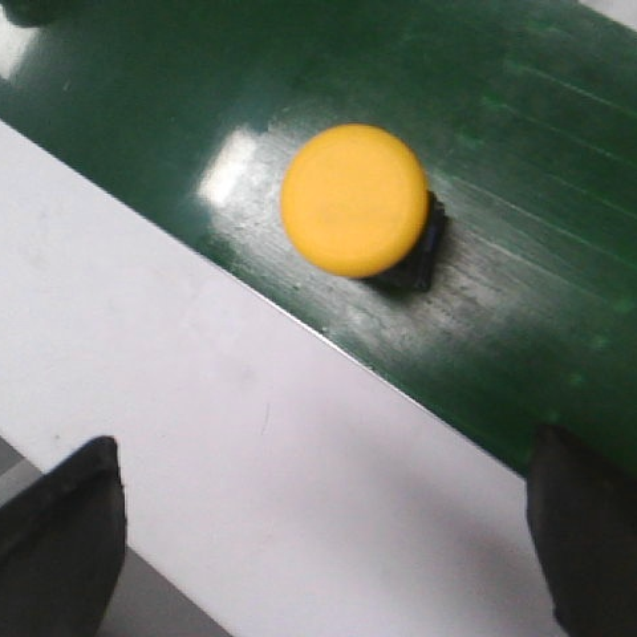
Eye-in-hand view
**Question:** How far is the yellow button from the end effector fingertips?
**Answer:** 7.0 cm

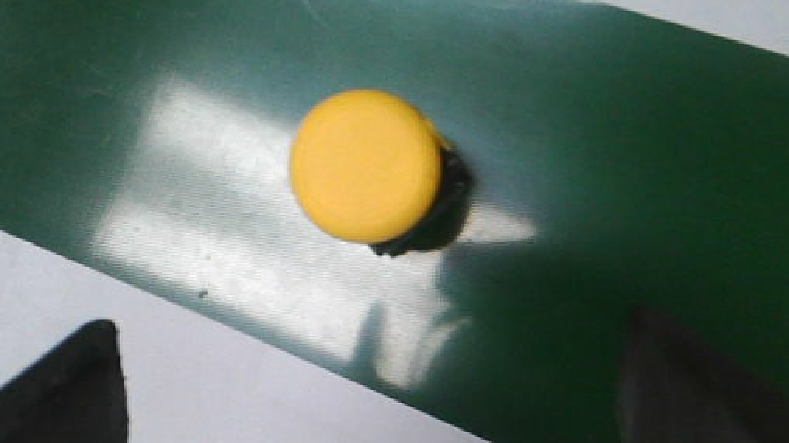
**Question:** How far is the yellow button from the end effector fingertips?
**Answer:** 3.7 cm

